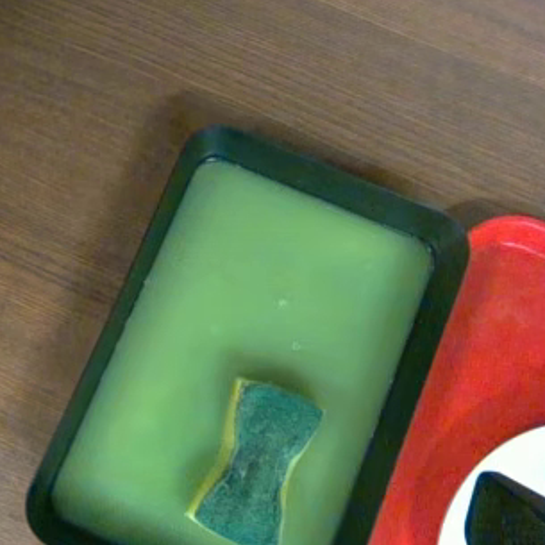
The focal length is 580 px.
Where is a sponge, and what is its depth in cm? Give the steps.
Pixel: (270, 419)
Endpoints: (230, 539), (283, 391)
Span in pixels = √((283 - 230)² + (539 - 391)²) = 157 px
Real span ≈ 9.4 cm
Distance = focal length × real span / span in pixels = 580 × 9.4 / 157 = 34.7 cm
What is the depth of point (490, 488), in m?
0.090
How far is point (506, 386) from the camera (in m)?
0.376
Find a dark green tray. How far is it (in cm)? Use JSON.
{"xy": [218, 142], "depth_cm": 37.7}
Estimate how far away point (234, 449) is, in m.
0.355
